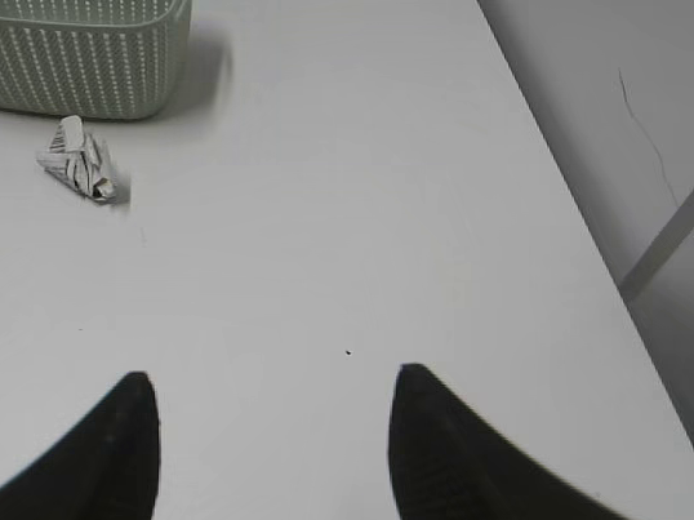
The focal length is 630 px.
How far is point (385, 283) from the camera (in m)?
0.414
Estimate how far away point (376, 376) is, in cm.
37.1
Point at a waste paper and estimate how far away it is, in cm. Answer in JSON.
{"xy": [78, 160], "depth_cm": 45.8}
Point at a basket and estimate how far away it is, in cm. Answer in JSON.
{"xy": [63, 58], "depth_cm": 45.0}
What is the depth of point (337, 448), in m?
0.343
